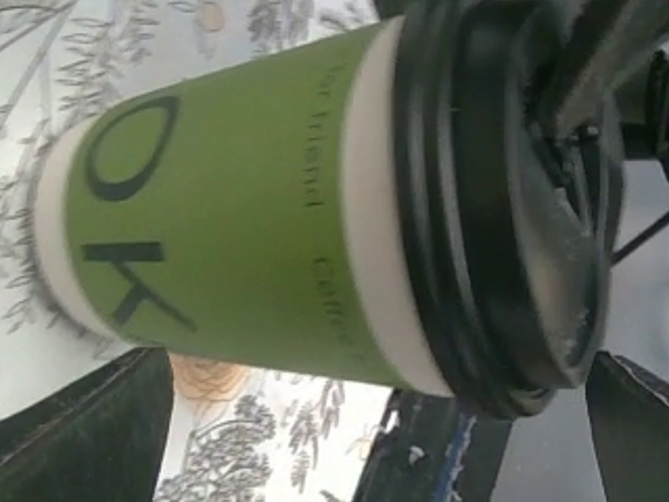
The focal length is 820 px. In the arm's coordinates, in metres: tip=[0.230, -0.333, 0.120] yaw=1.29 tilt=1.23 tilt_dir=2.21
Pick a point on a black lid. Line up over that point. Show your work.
Black lid: at (509, 216)
Going straight down, the gripper lands at: (379, 370)
Error right in the picture ~ -0.004 m
Error up in the picture ~ 0.028 m
Picture right, in the arm's axes = (cos(yaw), sin(yaw)) = (cos(1.29), sin(1.29)) = (0.277, 0.961)
Picture up, in the arm's axes = (-sin(yaw), cos(yaw)) = (-0.961, 0.277)
Move = error right * picture right + error up * picture up = -0.004 * (0.277, 0.961) + 0.028 * (-0.961, 0.277) = (-0.028, 0.004) m
New position = tip + move = (0.230, -0.333) + (-0.028, 0.004) = (0.202, -0.329) m
Length of the move = sqrt((-0.028)**2 + 0.004**2) = 0.028 m
Already lined up (within 0.02 m)? 0.028 >= 0.02, so no
